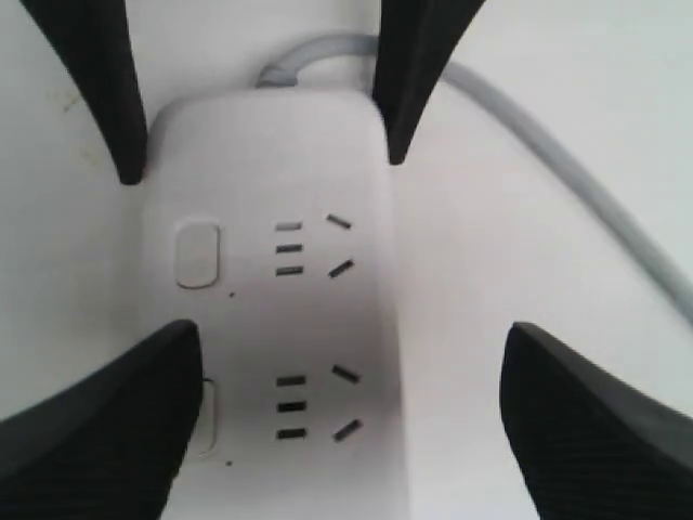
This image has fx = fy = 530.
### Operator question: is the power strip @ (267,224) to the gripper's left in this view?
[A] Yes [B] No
[A] Yes

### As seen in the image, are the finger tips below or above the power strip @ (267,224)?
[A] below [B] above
[A] below

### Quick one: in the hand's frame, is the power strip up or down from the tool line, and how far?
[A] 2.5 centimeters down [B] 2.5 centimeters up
[B] 2.5 centimeters up

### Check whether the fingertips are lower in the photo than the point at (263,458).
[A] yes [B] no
[B] no

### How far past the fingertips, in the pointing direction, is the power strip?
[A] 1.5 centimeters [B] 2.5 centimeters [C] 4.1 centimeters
[C] 4.1 centimeters

